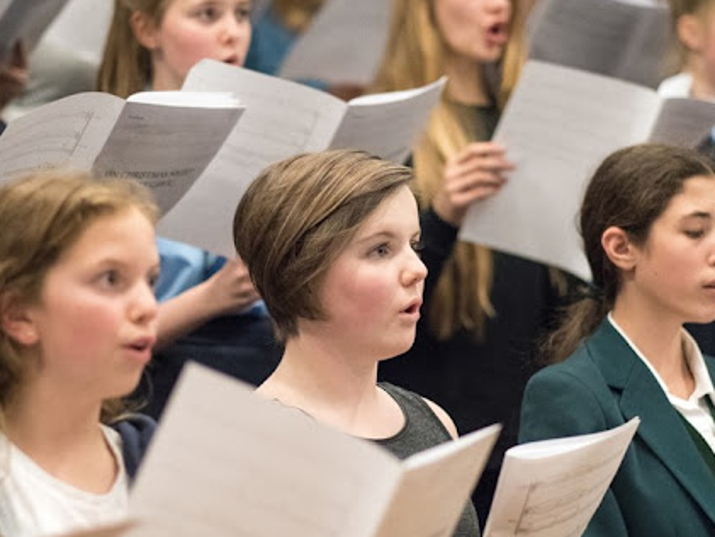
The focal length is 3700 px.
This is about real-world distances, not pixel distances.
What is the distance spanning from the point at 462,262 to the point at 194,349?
3.34 feet

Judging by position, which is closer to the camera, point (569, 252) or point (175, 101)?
point (175, 101)

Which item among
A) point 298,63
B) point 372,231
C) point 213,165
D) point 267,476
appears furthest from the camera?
point 298,63

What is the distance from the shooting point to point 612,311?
20.9ft

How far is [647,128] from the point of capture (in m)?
7.30

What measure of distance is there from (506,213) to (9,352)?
297 centimetres

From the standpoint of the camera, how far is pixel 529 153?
24.2ft

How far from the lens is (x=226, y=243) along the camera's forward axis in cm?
647

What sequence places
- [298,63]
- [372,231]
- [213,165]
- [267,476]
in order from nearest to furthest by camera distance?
[267,476] → [372,231] → [213,165] → [298,63]

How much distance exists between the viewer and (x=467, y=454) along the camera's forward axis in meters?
4.20

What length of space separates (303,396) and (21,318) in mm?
983

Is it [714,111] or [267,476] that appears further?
[714,111]

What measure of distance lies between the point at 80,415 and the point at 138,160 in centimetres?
129

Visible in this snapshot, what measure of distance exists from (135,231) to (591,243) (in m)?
2.09

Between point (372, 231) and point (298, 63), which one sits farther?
point (298, 63)

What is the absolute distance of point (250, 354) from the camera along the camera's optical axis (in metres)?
6.83

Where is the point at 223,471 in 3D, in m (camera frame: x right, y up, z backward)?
(-0.14, -0.21, -3.89)

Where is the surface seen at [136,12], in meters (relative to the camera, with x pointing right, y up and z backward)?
(-0.45, 0.52, -7.46)

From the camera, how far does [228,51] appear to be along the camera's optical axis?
735 centimetres

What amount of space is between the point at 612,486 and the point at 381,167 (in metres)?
0.70

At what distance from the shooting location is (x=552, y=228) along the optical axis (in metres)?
7.36

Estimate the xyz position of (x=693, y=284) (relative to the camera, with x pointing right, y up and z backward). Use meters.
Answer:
(0.56, -0.03, -6.21)

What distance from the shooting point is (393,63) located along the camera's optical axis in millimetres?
8156
